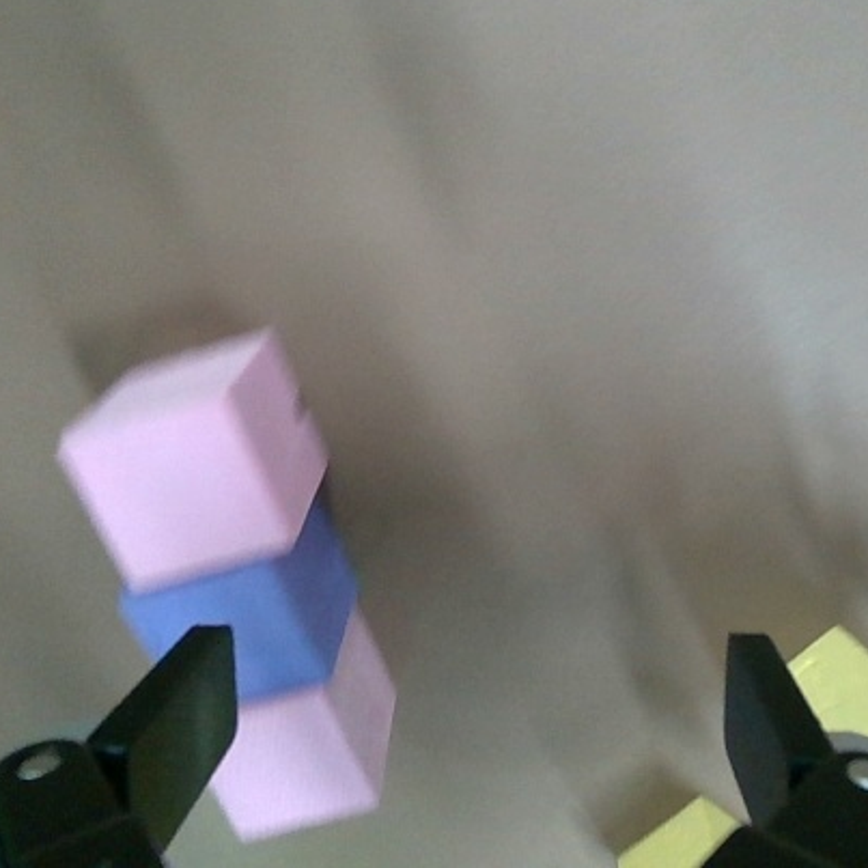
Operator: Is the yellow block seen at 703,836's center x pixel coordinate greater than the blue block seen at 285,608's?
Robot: yes
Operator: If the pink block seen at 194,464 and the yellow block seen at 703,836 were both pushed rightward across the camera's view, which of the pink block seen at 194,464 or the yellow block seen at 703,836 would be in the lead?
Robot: the yellow block
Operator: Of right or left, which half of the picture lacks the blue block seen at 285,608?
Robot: right
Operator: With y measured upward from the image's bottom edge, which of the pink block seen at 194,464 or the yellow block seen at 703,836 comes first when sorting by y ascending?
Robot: the yellow block
